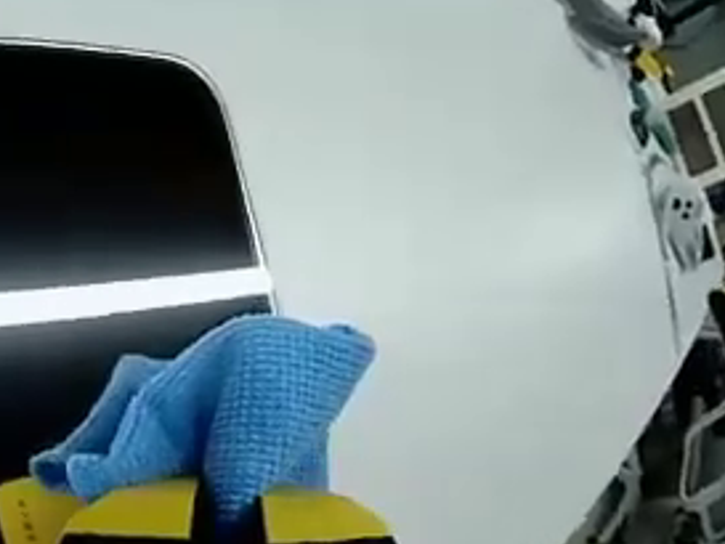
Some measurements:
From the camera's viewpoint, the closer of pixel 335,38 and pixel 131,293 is pixel 131,293.
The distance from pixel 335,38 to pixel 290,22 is 27 millimeters.
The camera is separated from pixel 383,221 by 219 millimeters.
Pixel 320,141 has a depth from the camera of 205 millimeters.
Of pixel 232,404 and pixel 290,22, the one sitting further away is pixel 290,22.
